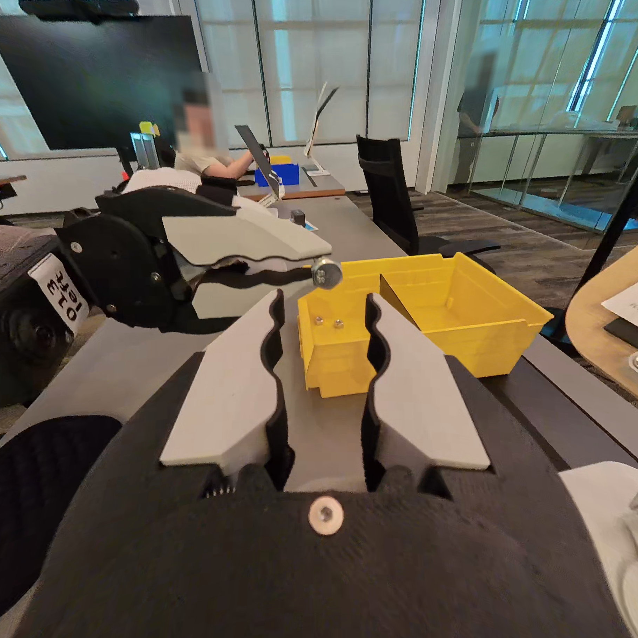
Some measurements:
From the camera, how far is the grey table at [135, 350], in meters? roughly 0.473 m
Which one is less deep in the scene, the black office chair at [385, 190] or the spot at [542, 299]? the black office chair at [385, 190]
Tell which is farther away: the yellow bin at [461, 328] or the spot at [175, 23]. the spot at [175, 23]
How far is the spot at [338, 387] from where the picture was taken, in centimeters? roughly 35.6 cm
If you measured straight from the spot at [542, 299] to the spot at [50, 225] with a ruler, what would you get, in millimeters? roughly 5694 mm
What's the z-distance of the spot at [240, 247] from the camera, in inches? roughly 6.3 in
